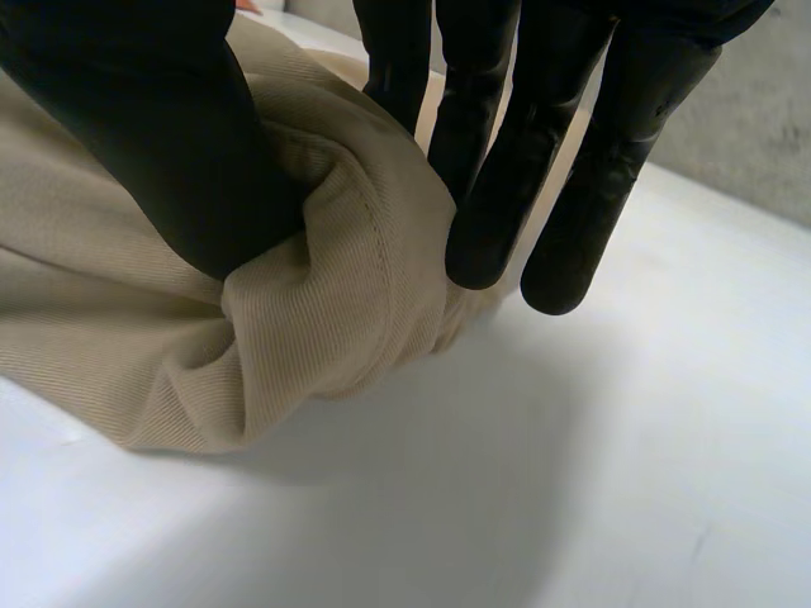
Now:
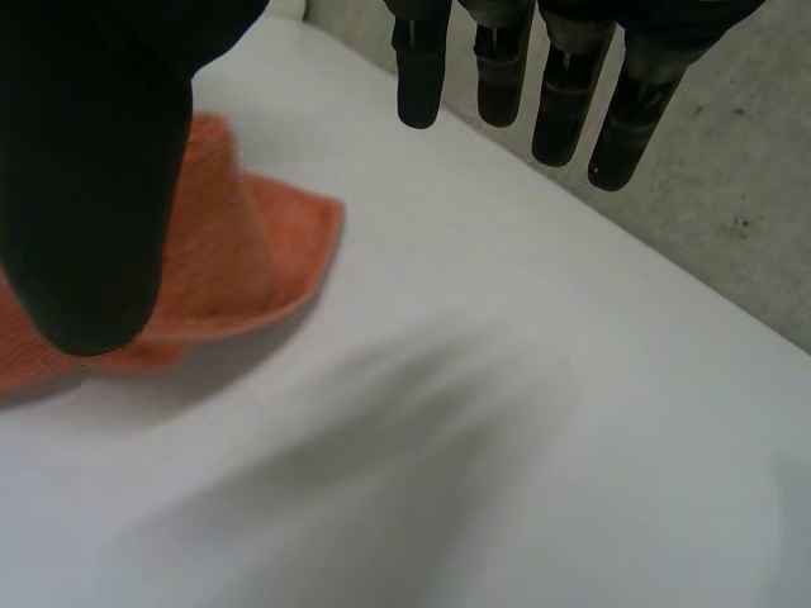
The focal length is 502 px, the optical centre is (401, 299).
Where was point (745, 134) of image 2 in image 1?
[785, 34]
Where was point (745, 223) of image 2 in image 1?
[796, 133]
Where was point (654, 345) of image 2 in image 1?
[739, 250]
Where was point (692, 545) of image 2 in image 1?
out of view
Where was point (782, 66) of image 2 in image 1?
out of view
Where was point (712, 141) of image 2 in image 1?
[747, 49]
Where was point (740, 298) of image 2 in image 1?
[801, 217]
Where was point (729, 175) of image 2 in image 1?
[771, 83]
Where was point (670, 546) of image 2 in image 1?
out of view
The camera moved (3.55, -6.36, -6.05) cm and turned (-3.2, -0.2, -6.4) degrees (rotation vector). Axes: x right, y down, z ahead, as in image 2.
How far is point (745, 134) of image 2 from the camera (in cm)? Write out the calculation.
Same point in image 1: (785, 34)
Lens distortion: small
Without the rotation = (785, 34) rotated by (3.2, 0.2, 6.4) degrees = (829, 43)
Parallax in y = 43 - 134 = -91 px
Pixels from centre = 43 - 299 = -256 px
Depth = (focal length * move down - pixels from centre * move ahead) / parallax = (502 * (-6.36) - (-256) * (-6.05)) / (-91) = (-3192.72 - 1548.8) / (-91) = -4741.52 / (-91) = 52.1 cm
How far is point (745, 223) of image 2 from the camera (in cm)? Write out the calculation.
Same point in image 1: (796, 133)
Lens distortion: small
Without the rotation = (796, 133) rotated by (3.2, 0.2, 6.4) degrees = (824, 147)
Parallax in x = 824 - 745 = 79 px
Pixels from centre = 824 - 401 = 423 px
Depth = (focal length * move right - pixels from centre * move ahead) / parallax = (502 * 3.55 - 423 * (-6.05)) / 79 = (1782.1 - (-2559.15)) / 79 = 4341.25 / 79 = 55.0 cm
